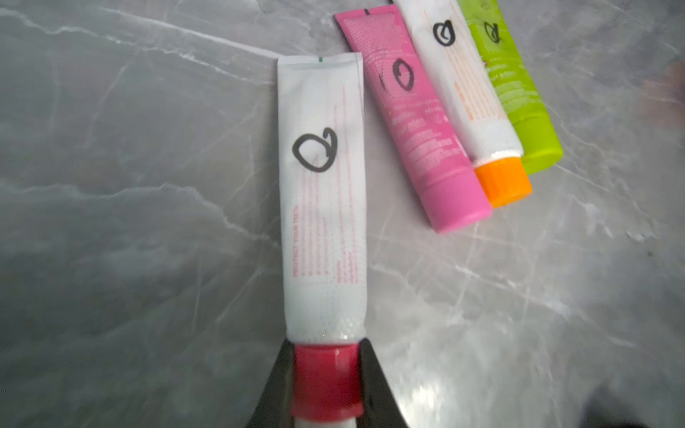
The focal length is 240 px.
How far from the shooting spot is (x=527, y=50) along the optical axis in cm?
19.3

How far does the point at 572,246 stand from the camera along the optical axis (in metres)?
0.155

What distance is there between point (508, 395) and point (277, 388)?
12.9cm

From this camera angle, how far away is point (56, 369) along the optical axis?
93mm

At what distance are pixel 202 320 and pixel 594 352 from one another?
217mm

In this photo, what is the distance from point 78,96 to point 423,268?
0.641ft

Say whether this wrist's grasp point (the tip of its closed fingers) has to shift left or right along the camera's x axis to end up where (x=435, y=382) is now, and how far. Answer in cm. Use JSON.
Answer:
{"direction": "right", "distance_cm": 5.1}

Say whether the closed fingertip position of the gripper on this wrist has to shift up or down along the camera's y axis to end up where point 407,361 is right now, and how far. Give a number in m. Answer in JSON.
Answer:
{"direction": "down", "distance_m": 0.018}

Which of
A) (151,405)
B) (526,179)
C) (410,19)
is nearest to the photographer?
(151,405)

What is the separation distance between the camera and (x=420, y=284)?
12.9 centimetres

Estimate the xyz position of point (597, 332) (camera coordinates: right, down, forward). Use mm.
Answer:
(159, 67, 144)

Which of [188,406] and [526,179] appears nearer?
[188,406]

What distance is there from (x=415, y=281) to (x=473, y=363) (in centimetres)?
4.9

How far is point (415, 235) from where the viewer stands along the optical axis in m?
0.135

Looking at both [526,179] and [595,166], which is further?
[595,166]

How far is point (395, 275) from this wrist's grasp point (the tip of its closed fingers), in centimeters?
5.1

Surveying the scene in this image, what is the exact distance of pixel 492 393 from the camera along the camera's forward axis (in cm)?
12.3

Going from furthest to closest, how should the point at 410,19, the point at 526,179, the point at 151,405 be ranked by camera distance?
1. the point at 410,19
2. the point at 526,179
3. the point at 151,405

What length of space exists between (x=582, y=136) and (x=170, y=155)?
28.0cm

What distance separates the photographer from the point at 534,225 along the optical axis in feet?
0.504

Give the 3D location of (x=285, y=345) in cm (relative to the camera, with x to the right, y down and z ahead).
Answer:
(-1.7, 4.4, 8.5)

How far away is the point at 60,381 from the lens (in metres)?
0.092

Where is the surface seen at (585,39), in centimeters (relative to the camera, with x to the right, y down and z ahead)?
(22.3, -14.5, 21.1)

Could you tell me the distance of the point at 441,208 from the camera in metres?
0.117

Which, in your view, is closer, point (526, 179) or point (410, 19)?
point (526, 179)

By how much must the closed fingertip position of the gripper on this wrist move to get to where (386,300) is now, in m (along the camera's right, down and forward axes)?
(0.028, -0.009, 0.029)

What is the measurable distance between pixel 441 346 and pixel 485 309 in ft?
0.111
